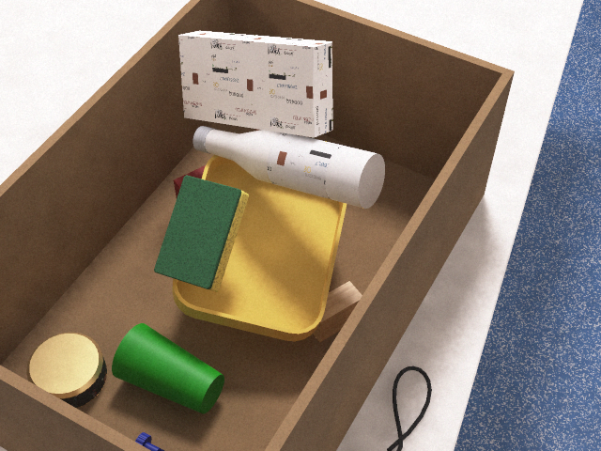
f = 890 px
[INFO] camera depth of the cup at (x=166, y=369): 968 mm
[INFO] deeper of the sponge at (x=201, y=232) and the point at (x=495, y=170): the point at (x=495, y=170)
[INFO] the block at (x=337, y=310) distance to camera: 1034 mm
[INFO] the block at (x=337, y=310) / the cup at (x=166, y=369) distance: 207 mm
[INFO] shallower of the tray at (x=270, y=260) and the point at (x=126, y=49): the tray at (x=270, y=260)
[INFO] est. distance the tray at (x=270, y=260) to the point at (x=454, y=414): 272 mm
